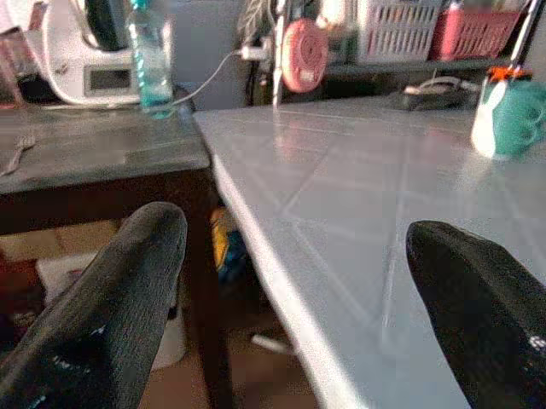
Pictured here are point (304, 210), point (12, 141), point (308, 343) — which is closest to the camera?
point (308, 343)

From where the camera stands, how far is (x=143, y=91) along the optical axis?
0.687 metres

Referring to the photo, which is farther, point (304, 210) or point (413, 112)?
point (413, 112)

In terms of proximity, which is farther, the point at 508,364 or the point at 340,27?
the point at 340,27

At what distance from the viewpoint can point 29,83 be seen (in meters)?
0.869

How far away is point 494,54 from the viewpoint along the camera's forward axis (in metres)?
0.977

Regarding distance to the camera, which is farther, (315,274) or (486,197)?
(486,197)

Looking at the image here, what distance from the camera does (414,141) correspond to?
55.5 cm

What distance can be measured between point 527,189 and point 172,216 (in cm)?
44.2

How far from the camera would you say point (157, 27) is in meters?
0.648

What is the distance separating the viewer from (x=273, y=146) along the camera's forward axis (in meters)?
0.543

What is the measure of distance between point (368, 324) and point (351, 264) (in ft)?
0.204

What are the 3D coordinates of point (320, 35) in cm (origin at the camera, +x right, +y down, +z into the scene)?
(10.2, -37.9, 76.8)

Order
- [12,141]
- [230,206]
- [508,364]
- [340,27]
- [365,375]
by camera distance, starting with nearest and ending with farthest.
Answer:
[508,364] < [365,375] < [230,206] < [12,141] < [340,27]

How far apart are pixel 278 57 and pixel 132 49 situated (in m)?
0.305

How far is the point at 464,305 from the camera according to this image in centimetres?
7.4

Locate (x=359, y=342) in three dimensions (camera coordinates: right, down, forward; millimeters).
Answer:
(51, 84, 205)

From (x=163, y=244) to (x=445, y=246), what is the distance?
69 millimetres

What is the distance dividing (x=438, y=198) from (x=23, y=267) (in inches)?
43.14

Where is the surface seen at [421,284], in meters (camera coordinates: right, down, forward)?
(0.040, 0.022, 0.094)

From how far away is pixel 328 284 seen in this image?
252 millimetres

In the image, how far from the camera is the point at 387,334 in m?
0.210

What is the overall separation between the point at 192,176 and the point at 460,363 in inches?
18.85
